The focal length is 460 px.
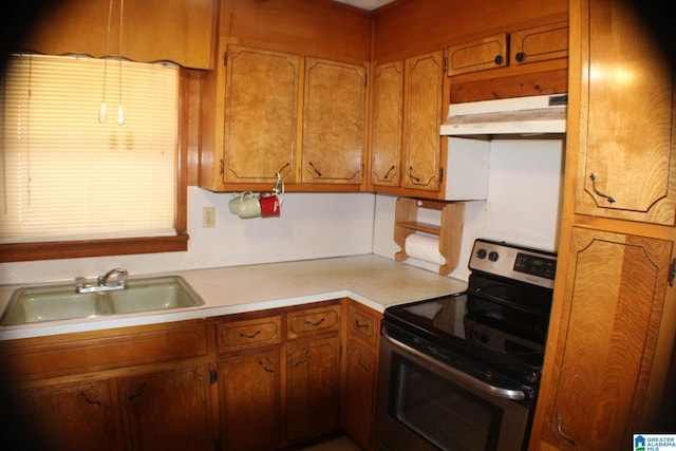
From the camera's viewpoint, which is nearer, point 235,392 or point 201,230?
point 235,392

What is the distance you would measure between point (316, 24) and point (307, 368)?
1.68 metres

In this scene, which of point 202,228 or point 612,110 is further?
point 202,228

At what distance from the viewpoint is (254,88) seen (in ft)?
6.99

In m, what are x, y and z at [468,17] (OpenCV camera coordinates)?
(0.55, -0.88, 1.93)

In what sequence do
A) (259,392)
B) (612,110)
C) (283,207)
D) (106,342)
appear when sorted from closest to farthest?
(612,110)
(106,342)
(259,392)
(283,207)

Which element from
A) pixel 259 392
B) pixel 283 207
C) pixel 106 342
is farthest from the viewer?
pixel 283 207

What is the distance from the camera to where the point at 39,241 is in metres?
2.03

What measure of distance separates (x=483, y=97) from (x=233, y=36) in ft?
3.73

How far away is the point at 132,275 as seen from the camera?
2223 millimetres

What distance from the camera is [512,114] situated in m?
1.71

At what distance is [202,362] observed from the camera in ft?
6.15

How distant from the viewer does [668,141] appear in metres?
1.09

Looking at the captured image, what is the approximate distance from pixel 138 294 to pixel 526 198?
1.85 m

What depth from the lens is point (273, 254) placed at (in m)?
2.62

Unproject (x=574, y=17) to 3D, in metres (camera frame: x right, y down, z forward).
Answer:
(0.65, -0.57, 1.25)

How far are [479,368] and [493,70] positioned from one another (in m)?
1.15

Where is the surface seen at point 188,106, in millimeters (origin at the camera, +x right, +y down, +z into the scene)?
(-744, -594, 2270)

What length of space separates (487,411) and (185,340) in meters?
1.16

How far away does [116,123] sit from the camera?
2.12 meters

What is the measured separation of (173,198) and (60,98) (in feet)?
2.13

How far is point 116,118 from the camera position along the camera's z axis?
2.12 meters
